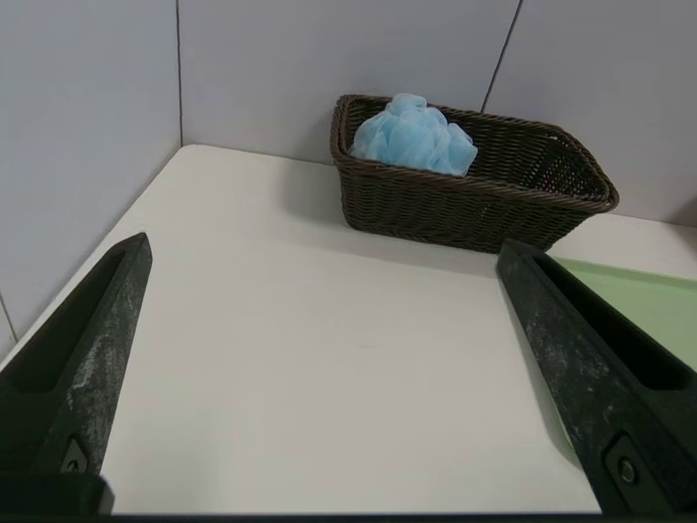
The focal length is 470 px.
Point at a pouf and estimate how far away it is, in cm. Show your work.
Location: (414, 136)
Edges: (363, 122), (473, 144)
Apparent span = √((473 - 363)² + (144 - 122)²) = 112 px
Real span ≈ 11.9 cm
Distance from the camera = focal length × real span / apparent span = 470 × 11.9 / 112 = 49.9 cm
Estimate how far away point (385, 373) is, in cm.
37.9
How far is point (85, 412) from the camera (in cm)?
7.9
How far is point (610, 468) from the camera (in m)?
0.079
